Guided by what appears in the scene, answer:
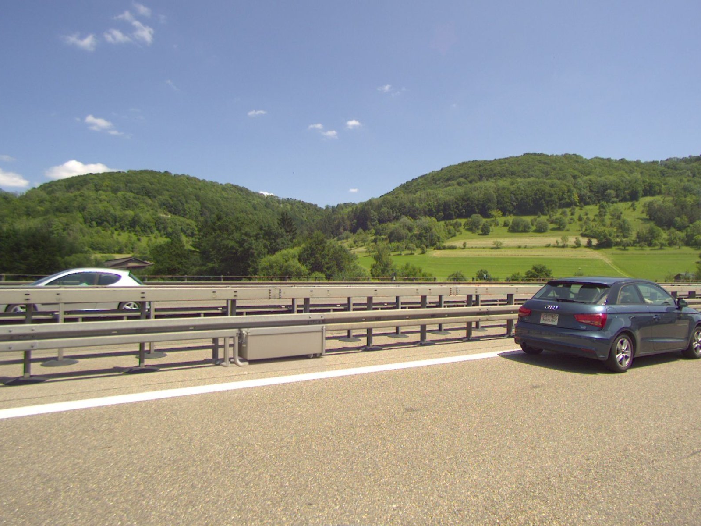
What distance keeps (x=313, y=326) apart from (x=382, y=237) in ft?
229

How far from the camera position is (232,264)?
251 ft

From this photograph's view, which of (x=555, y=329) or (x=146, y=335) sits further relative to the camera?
(x=555, y=329)

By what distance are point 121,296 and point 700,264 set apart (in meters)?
78.6

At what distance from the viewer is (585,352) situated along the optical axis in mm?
6254

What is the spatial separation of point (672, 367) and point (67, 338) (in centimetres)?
870

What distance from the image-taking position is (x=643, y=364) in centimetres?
693

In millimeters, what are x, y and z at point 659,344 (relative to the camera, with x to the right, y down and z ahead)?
(5180, 1317, 7304)

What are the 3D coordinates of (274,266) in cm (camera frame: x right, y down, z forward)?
(-1143, 54, 6442)

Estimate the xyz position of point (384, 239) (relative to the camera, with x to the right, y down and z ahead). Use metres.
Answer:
(5.97, -4.08, 76.85)

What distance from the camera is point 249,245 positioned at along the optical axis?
7514 centimetres

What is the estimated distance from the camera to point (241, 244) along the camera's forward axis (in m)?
75.3

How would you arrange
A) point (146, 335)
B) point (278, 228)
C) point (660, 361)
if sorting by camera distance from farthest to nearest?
point (278, 228), point (660, 361), point (146, 335)

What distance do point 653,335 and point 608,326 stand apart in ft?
5.34

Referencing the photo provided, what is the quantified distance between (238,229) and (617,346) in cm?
7521

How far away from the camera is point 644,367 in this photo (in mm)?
6711

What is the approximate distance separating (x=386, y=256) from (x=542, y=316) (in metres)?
56.9

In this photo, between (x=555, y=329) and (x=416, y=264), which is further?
(x=416, y=264)

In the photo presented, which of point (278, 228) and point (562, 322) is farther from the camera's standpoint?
point (278, 228)

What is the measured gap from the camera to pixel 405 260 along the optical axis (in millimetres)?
76521

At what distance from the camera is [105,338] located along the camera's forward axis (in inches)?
222

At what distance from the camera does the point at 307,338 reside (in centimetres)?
915

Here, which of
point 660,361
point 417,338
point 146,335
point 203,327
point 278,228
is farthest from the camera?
point 278,228
